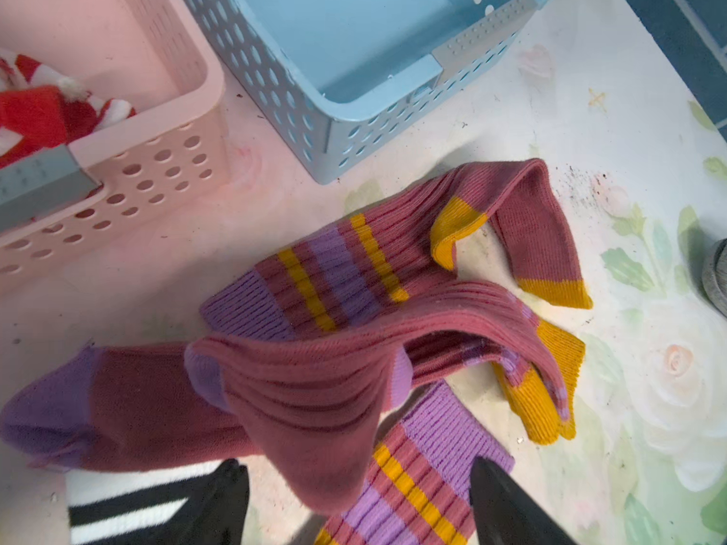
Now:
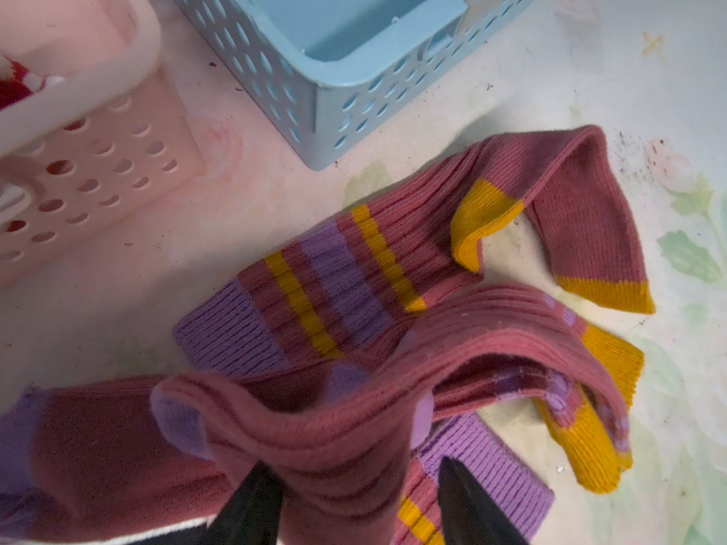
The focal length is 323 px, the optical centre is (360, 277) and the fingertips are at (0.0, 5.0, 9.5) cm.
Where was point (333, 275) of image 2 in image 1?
[334, 269]
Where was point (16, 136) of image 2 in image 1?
[120, 144]
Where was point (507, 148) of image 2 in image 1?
[475, 173]
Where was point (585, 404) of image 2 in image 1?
[531, 371]
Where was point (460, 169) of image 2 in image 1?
[439, 188]
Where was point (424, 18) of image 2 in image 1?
[411, 76]
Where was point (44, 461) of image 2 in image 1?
[97, 403]
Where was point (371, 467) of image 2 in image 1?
[353, 386]
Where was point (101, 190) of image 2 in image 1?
[153, 190]
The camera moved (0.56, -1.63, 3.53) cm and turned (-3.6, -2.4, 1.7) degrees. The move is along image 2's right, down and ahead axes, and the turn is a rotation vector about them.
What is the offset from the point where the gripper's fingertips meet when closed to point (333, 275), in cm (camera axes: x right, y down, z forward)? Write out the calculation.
Same point in image 1: (334, 269)
Lens distortion: small
Corrected for the turn = (334, 269) rotated by (3.6, 2.4, -1.7) degrees = (347, 249)
Parallax in y = 249 - 275 = -26 px
Pixels from centre = 249 - 277 = -28 px
Depth = (focal length · move down - pixels from centre · move ahead) / parallax = (323 · (-1.63) - (-28) · 3.53) / (-26) = (-526.49 - (-98.84)) / (-26) = -427.65 / (-26) = 16.4 cm
Right of the camera = (x - centre x) · depth / focal length = (333 - 360) · 16.4 / 323 = -1.4 cm
Down from the camera = (y - centre y) · depth / focal length = (275 - 277) · 16.4 / 323 = -0.1 cm
From the fingertips = (right, down, depth) - fingertips = (-1.4, -0.1, 16.4) - (0.0, 5.0, 9.5) = (-1.4, -5.1, 6.9) cm
Would the fingertips close on that exact spot? no
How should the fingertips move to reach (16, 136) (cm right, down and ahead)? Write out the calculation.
Same point in image 1: (120, 144)
Lens distortion: small
Corrected for the turn = (120, 144) rotated by (3.6, 2.4, -1.7) degrees = (130, 131)
Parallax in x = 130 - 16 = 114 px
Pixels from centre = 130 - 360 = -230 px
Depth = (focal length · move right - pixels from centre · move ahead) / parallax = (323 · 0.56 - (-230) · 3.53) / 114 = (180.88 - (-811.9)) / 114 = 992.78 / 114 = 8.7 cm
Right of the camera ≈ -9.3 cm
Down from the camera ≈ -3.6 cm
From the fingertips = (right, down, depth) - fingertips = (-9.3, -3.6, 8.7) - (0.0, 5.0, 9.5) = (-9.3, -8.6, -0.8) cm
Would the fingertips close on that exact spot? no
